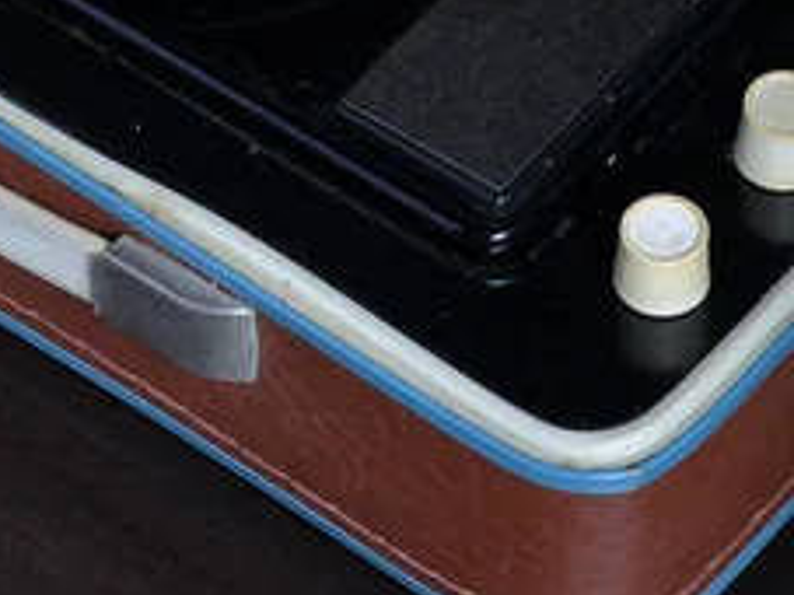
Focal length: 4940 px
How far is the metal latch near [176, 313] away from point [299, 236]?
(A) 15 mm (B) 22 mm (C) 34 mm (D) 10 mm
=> (C) 34 mm
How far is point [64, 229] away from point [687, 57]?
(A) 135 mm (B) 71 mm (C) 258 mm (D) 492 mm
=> (A) 135 mm
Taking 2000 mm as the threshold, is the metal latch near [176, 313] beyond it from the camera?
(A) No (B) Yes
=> (A) No
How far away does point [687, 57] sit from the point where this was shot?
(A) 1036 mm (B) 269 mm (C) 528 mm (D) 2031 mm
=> (A) 1036 mm
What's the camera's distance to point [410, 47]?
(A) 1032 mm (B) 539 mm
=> (A) 1032 mm
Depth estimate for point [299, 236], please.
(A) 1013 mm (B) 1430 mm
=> (A) 1013 mm
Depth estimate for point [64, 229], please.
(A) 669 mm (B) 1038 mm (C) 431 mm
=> (B) 1038 mm
